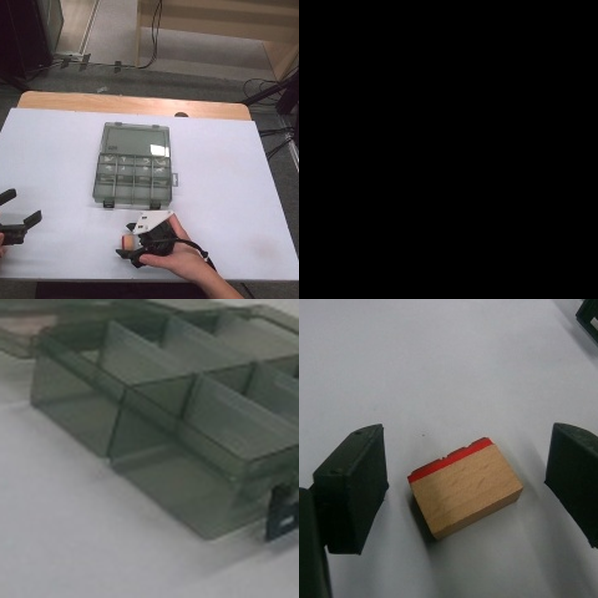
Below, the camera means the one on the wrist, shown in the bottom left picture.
Let me know the depth of the spot at pixel (157, 478). In mm, please. No need to be exact.
Close to 264 mm.
Tell me the distance from the camera to the spot at pixel (110, 440). In mm, please. No need to be exact.
274 mm.
Where along the depth axis is the spot at pixel (215, 380), counting from the camera? In mm, please. No need to be exact.
Estimated at 311 mm.
Report the point-to-point distance between the spot at pixel (105, 374) and the spot at pixel (157, 459). In mm, please. No need to be exact.
Around 44 mm, point to point.
How far is it from the spot at pixel (157, 478) over to the spot at pixel (110, 440)? In mm, please. No need to be exact.
About 29 mm apart.
Depth estimate for the spot at pixel (105, 374), please. In mm, please. No need to be exact.
The spot at pixel (105, 374) sits about 268 mm away.
Camera distance of the spot at pixel (234, 413)? In mm, please. No need to be exact.
Close to 286 mm.
Is the spot at pixel (157, 459) more than 100 mm from where the picture was taken? Yes or no?
yes
